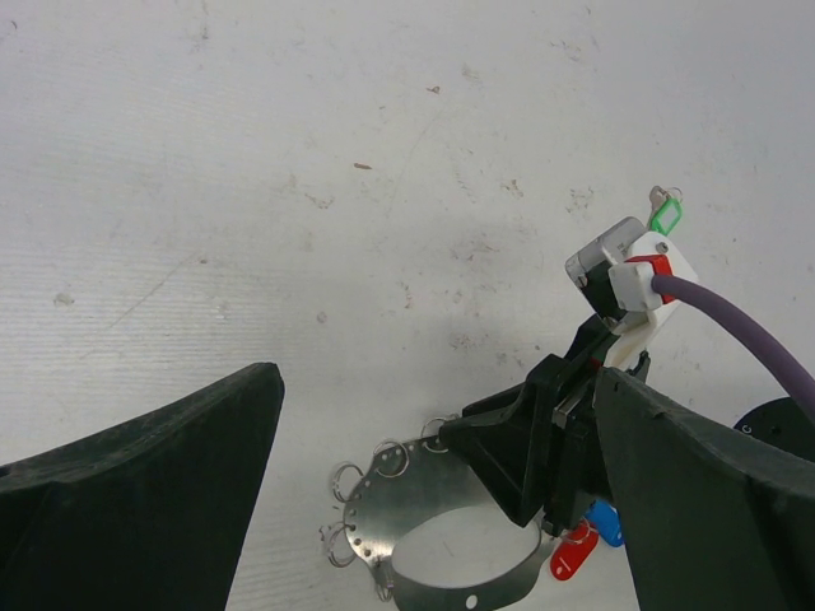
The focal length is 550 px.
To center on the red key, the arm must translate right.
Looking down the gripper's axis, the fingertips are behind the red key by four centimetres.
